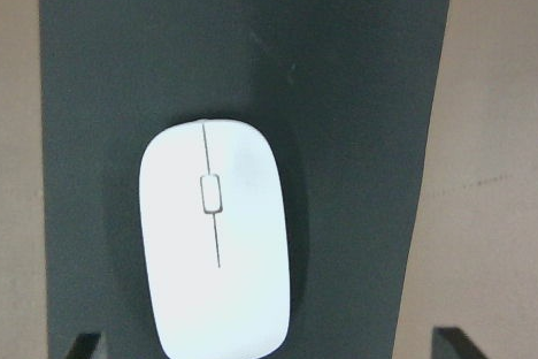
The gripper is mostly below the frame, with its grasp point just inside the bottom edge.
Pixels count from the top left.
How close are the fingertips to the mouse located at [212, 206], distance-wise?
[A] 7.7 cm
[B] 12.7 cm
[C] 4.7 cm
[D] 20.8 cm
[A]

